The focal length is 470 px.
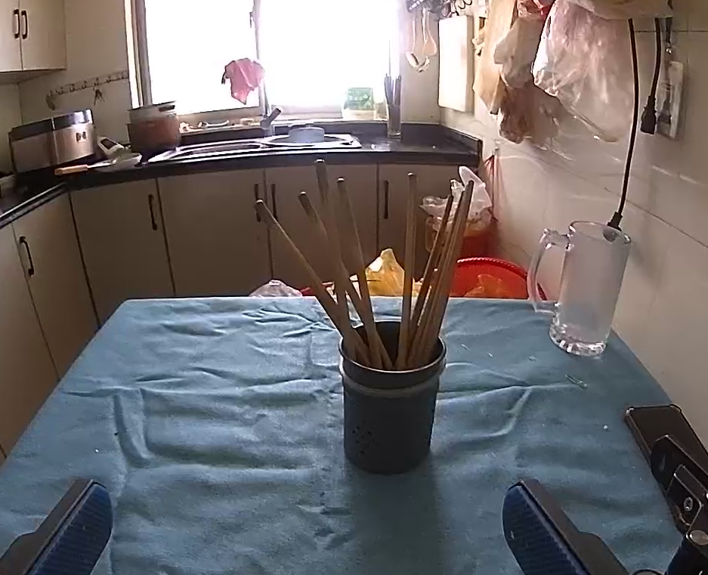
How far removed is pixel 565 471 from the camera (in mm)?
356

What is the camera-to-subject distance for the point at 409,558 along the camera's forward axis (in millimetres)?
282

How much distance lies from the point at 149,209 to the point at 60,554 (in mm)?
1587

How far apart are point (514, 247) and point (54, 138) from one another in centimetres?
152.5

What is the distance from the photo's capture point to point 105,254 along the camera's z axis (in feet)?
5.049

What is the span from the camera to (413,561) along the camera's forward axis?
0.281m

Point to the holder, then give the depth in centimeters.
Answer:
(392, 409), 32.9 centimeters

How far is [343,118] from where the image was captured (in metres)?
1.960

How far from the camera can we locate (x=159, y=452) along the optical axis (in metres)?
0.363

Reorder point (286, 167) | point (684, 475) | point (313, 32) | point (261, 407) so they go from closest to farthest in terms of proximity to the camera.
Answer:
1. point (684, 475)
2. point (261, 407)
3. point (286, 167)
4. point (313, 32)

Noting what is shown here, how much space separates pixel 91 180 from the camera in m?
1.415

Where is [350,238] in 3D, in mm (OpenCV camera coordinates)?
(-3, -38, 359)

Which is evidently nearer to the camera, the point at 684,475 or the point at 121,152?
the point at 684,475

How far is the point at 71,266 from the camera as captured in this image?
1455 mm

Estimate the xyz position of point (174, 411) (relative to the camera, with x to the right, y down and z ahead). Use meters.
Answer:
(-0.174, 0.118, 0.416)

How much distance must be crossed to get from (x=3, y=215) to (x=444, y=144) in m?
1.479

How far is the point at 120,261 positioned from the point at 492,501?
1.583m

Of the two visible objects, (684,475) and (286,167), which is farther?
(286,167)
